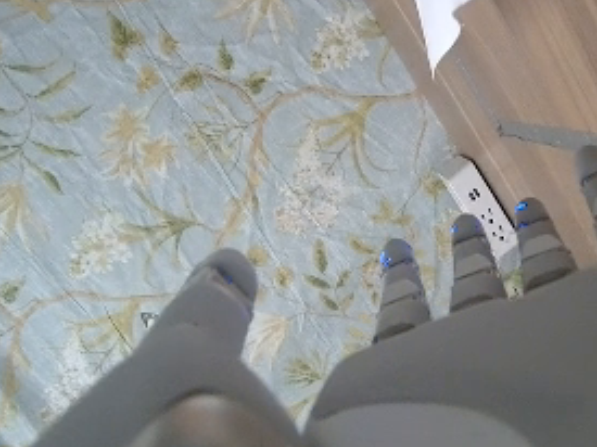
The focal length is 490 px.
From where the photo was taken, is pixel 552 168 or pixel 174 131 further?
pixel 174 131

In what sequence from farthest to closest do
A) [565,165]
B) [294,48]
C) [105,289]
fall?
[105,289]
[294,48]
[565,165]

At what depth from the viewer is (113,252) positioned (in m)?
0.775

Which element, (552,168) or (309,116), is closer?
(552,168)

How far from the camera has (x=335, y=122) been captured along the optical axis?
2.316ft

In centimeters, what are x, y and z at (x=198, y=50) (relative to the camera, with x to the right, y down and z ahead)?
(-12.5, -21.5, 70.0)

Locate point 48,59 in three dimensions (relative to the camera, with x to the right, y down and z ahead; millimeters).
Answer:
(-302, -196, 718)

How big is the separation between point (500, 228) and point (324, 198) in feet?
0.853

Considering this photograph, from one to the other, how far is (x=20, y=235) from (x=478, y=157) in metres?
0.614

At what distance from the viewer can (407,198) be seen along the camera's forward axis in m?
0.724

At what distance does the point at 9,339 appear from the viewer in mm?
812

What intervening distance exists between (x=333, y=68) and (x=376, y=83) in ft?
0.210

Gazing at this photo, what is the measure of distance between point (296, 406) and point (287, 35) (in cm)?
51.9

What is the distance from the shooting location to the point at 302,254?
2.483 ft

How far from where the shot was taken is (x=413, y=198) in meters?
0.723

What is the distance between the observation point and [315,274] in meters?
0.762

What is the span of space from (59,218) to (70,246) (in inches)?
1.49

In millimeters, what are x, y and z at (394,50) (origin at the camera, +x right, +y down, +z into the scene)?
(136, -227, 672)

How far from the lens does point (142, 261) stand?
77.5 centimetres

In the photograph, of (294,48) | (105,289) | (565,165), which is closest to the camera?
(565,165)

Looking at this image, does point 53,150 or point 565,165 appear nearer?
point 565,165

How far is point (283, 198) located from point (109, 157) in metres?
0.229

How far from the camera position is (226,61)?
69.9 cm
